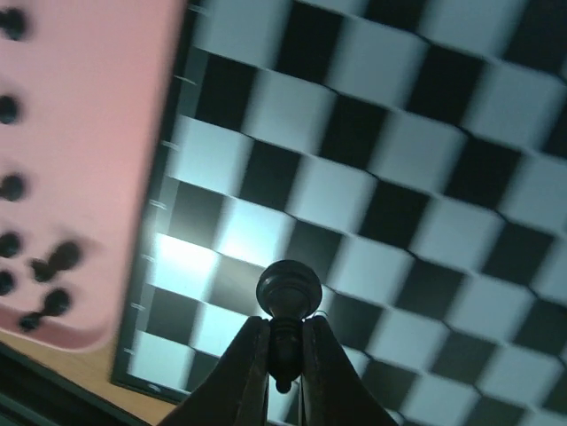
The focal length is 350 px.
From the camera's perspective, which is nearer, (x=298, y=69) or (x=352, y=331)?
(x=298, y=69)

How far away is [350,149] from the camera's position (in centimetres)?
16.6

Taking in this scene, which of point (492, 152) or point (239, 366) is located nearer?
point (239, 366)

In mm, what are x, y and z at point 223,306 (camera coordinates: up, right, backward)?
(-53, -34, -194)

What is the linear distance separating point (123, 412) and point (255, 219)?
17.8 centimetres

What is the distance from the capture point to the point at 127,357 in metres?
0.21

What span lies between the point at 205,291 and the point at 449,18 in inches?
6.99

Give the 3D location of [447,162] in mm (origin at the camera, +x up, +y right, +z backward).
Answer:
(23, 77, -163)

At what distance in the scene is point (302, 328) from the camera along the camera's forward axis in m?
0.08

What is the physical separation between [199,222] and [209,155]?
3.5 cm

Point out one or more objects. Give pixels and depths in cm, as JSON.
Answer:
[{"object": "black pawn", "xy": [288, 291], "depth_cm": 9.7}]

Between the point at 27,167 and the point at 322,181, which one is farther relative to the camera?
the point at 27,167

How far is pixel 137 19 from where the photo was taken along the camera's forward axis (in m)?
0.17

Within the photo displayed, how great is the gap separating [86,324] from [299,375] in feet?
0.65

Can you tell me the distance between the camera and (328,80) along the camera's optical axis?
0.523 ft

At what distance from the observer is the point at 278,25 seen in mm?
156

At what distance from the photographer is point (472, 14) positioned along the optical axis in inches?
5.82

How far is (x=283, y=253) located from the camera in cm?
18.3
